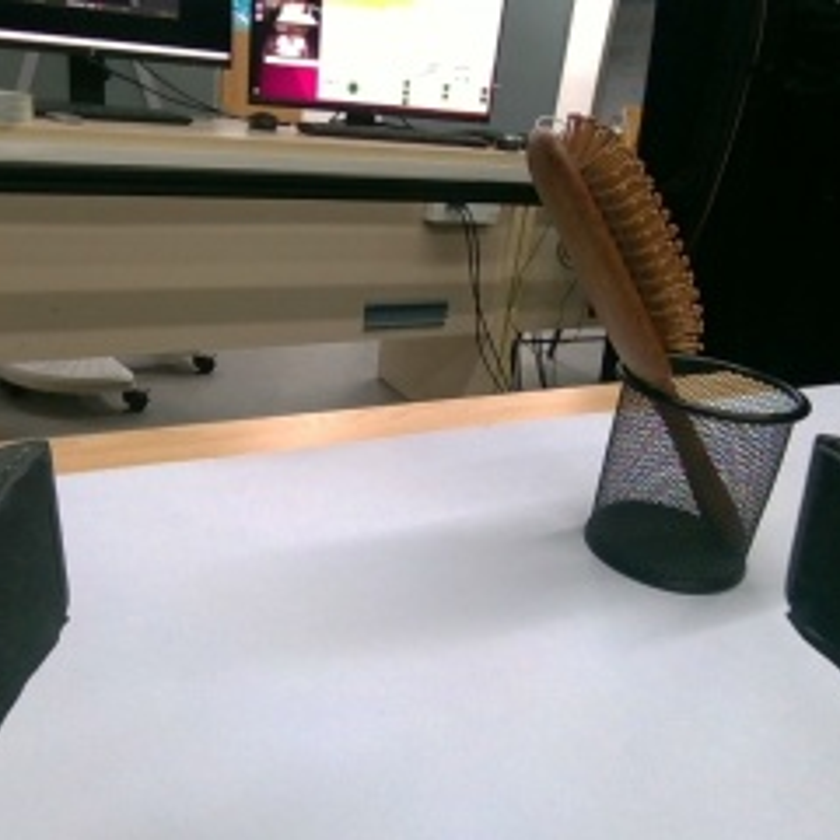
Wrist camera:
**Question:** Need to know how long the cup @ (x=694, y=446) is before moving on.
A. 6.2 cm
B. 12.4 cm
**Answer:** B. 12.4 cm

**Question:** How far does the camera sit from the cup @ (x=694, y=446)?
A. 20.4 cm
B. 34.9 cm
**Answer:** B. 34.9 cm

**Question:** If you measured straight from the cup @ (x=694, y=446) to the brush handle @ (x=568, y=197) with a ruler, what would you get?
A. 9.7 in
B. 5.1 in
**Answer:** B. 5.1 in

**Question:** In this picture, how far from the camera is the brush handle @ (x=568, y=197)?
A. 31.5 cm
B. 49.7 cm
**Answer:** A. 31.5 cm

